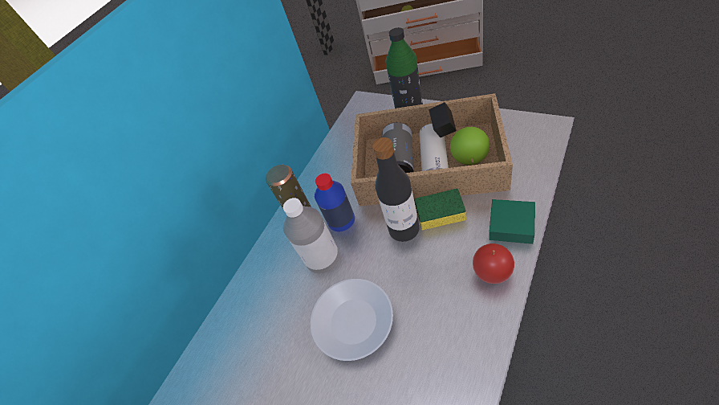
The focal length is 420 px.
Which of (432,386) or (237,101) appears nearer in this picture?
(432,386)

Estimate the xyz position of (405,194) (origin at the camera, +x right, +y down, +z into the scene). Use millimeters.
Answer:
(76, -14, 691)

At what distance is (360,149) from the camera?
0.896 metres

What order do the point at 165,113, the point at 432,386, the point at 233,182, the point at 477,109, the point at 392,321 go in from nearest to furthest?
the point at 432,386 < the point at 392,321 < the point at 165,113 < the point at 477,109 < the point at 233,182

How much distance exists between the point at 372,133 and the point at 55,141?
0.595 meters

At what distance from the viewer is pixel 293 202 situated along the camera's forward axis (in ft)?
2.242

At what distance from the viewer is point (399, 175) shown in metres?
0.671

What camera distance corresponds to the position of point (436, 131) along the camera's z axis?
0.843 m

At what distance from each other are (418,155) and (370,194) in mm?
158

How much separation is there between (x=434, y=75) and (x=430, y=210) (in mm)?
1871

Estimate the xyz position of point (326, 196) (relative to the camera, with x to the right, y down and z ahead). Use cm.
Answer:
(-6.1, -1.1, 76.5)

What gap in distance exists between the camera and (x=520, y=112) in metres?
0.926

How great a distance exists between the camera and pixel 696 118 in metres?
1.868

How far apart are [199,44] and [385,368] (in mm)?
690

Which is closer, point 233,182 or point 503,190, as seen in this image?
point 503,190

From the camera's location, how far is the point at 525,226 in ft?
2.367

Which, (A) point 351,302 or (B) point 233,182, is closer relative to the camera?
(A) point 351,302

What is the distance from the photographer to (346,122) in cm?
103.7

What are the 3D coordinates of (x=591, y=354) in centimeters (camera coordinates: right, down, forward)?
(77.3, 50.8, 139.5)

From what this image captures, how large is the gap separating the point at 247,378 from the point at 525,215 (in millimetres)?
551

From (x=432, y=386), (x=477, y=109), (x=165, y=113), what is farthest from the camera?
(x=477, y=109)

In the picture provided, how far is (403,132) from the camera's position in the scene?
2.884ft

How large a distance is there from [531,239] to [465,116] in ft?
1.057
